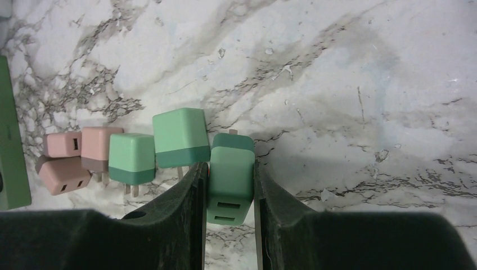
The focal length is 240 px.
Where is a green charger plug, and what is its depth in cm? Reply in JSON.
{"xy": [229, 180], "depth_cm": 13.5}
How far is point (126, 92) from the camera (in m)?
0.258
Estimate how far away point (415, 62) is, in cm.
13.6
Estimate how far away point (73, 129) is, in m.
0.314
